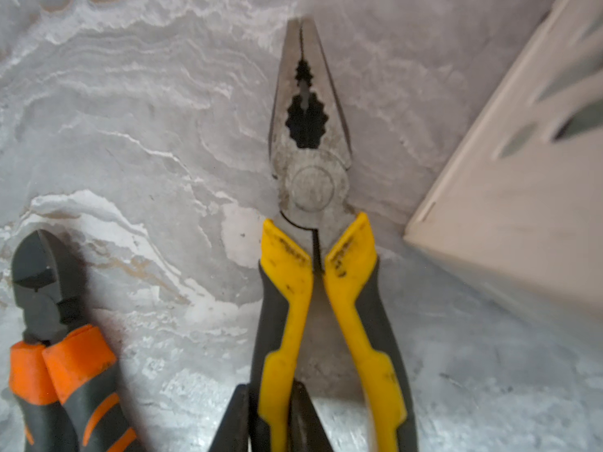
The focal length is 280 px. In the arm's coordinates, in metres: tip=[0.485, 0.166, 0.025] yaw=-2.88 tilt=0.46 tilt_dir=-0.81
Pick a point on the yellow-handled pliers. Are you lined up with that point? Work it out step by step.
Yellow-handled pliers: pixel (319, 238)
Spot straight below the gripper: (275, 400)
Error right in the image ~ 0.015 m
Error up in the image ~ 0.053 m
Image right, in the arm's axes = (cos(yaw), sin(yaw)) = (cos(-2.88), sin(-2.88)) = (-0.966, -0.259)
Image up, in the arm's axes = (-sin(yaw), cos(yaw)) = (0.259, -0.966)
Move = error right * image right + error up * image up = 0.015 * (-0.966, -0.259) + 0.053 * (0.259, -0.966) = (-0.001, -0.055) m
Target = tip + move = (0.485, 0.166) + (-0.001, -0.055) = (0.484, 0.111) m
Length of the move = sqrt((-0.001)**2 + (-0.055)**2) = 0.055 m
Lined up (within 0.02 m)? 0.055 >= 0.02, so no
